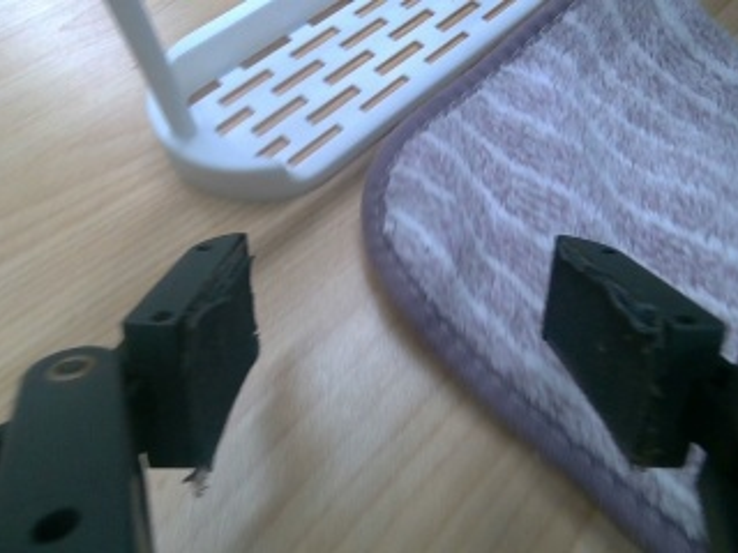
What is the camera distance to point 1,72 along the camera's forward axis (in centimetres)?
17.8

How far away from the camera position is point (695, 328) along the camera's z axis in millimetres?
66

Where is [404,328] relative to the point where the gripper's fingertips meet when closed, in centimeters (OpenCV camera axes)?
(0.0, 1.2, 2.5)

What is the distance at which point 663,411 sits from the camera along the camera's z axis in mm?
69

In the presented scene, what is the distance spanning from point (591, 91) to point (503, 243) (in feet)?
0.232

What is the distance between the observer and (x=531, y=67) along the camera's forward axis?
0.171 m

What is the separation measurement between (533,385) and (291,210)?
0.085m

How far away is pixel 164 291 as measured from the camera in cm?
8.3

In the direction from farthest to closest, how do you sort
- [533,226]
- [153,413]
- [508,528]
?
[533,226]
[508,528]
[153,413]

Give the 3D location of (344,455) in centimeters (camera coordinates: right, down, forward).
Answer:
(-0.6, 4.4, 12.2)

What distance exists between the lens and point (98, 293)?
0.141 meters

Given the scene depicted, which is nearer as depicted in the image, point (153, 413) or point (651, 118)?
point (153, 413)

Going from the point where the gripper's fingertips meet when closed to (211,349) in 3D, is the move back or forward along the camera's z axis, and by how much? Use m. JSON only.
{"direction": "back", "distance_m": 0.028}

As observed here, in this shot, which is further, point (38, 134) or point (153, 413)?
point (38, 134)

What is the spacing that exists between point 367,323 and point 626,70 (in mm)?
126

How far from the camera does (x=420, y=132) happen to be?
0.503ft

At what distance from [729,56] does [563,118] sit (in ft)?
0.208

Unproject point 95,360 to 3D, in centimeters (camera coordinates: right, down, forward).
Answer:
(-4.1, 1.2, 7.4)

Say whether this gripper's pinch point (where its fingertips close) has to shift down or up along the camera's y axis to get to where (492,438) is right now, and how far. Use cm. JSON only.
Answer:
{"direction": "down", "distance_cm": 3.8}

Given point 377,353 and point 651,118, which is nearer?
point 377,353

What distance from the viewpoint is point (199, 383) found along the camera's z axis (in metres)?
0.080

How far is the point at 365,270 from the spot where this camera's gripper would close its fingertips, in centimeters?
3.4

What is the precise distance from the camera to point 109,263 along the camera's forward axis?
0.475 ft

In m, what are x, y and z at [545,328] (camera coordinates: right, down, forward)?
(0.036, 0.011, 0.103)

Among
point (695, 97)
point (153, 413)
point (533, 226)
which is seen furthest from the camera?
point (695, 97)

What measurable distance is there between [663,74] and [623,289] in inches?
5.14

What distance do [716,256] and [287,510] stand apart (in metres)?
0.131
